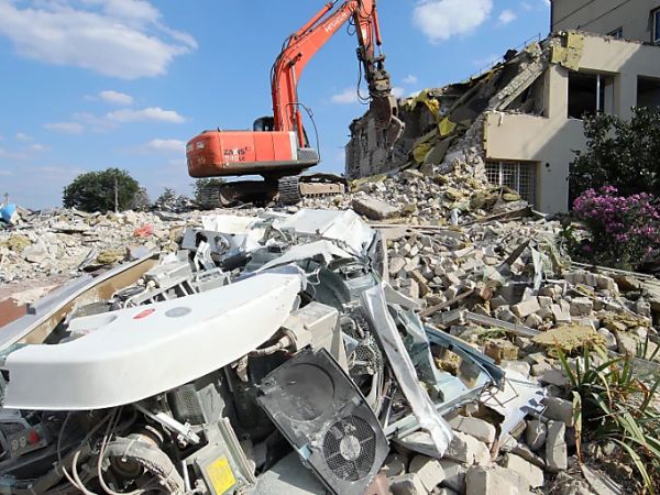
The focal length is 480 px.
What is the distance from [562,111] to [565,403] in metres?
13.0

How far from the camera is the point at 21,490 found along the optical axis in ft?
7.01

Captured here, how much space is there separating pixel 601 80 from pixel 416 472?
15972mm

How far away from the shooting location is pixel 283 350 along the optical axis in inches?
93.0

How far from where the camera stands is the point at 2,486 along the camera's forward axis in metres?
2.16

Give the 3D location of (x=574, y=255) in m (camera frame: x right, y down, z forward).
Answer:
(4.16, 0.14, 7.87)

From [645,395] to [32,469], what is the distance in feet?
12.5

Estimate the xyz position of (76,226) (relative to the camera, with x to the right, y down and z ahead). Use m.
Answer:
(-5.58, -0.47, 10.84)

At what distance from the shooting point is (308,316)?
253cm

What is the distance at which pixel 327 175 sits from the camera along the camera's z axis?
13223mm

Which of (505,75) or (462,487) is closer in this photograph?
(462,487)

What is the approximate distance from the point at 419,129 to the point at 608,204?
1058 centimetres

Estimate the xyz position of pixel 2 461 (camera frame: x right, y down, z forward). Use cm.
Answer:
(-150, 98, 227)

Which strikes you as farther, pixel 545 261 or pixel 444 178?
pixel 444 178

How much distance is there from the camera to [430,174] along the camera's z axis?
13.8 metres

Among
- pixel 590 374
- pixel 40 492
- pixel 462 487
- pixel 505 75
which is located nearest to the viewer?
pixel 40 492

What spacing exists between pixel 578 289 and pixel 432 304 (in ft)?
6.20

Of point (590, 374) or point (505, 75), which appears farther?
point (505, 75)

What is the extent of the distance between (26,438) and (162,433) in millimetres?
651

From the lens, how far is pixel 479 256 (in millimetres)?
6921

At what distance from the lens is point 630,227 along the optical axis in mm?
7191

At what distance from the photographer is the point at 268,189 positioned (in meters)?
12.9

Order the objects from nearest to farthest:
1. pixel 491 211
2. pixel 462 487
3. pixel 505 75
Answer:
pixel 462 487 → pixel 491 211 → pixel 505 75
